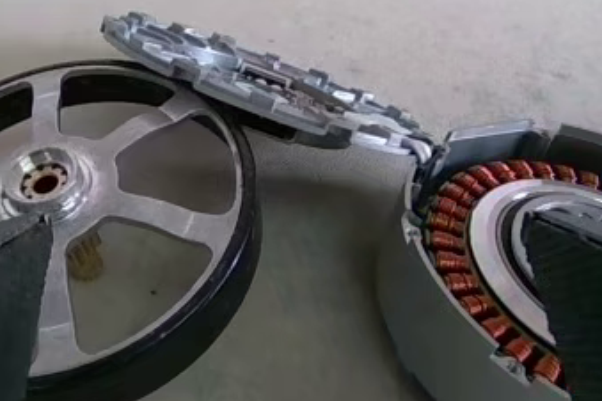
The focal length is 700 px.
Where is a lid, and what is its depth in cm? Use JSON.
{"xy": [329, 116], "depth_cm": 15.8}
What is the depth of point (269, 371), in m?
0.146
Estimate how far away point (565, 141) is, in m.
0.173
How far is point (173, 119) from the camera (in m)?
0.149
